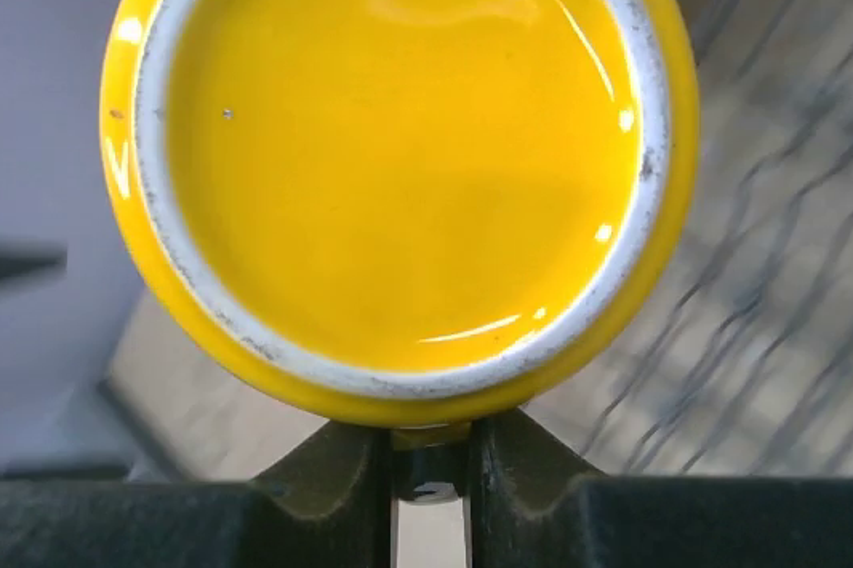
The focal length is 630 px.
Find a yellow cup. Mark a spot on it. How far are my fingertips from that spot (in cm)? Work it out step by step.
Where the fingertips would meet: at (431, 365), depth ≈ 15.0 cm
Yellow cup: at (399, 128), depth ≈ 9.2 cm
Ahead = object depth - fingertip depth = 9.2 - 15.0 = -5.8 cm
Right of the fingertips ≈ -0.4 cm
Down from the fingertips ≈ -4.1 cm
Total distance = √(ahead² + right² + down²) = √((-5.8)² + (-0.4)² + (-4.1)²) = 7.1 cm
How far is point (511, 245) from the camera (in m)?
0.092
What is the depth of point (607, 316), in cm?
9.3
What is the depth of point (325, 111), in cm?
9.2
